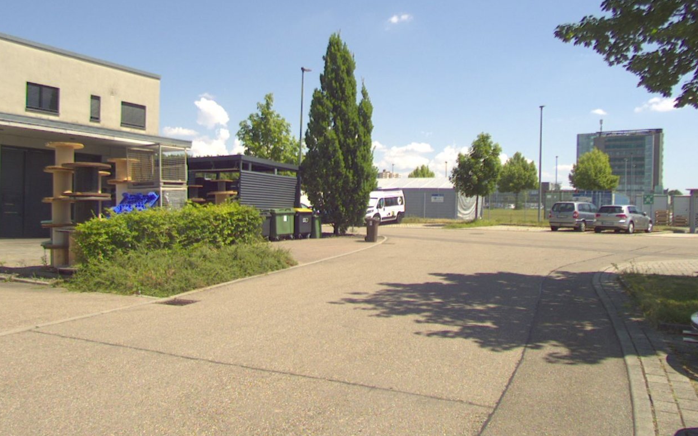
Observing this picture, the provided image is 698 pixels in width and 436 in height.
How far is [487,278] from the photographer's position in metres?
11.8

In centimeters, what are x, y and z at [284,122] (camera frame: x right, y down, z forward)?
(-394, -565, 3362)

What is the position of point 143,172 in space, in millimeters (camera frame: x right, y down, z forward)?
(-4864, -1050, 12895)

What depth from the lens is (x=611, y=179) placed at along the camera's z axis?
82.5 meters

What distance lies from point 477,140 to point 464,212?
19.7 meters

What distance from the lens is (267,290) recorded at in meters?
10.2

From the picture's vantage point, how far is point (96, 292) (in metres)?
9.70

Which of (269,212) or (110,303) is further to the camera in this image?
(269,212)

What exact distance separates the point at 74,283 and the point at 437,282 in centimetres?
692

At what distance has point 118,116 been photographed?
29.4 metres

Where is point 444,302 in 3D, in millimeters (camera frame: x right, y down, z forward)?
(1476, 1280, 8815)

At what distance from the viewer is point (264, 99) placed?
32570 mm

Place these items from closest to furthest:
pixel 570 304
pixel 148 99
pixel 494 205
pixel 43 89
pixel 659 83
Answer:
pixel 570 304 → pixel 659 83 → pixel 43 89 → pixel 148 99 → pixel 494 205

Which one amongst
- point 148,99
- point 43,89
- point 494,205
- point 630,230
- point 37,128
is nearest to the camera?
point 37,128

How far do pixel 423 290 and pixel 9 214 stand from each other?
22.7 meters

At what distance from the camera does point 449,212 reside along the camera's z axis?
2157 inches

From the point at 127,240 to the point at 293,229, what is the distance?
1322 centimetres

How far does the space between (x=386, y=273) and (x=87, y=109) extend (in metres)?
21.8

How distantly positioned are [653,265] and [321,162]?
14.6 m

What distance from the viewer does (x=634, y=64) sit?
35.0 feet

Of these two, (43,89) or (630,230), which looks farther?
(630,230)

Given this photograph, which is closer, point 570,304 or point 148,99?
point 570,304

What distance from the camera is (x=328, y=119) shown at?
2546 centimetres
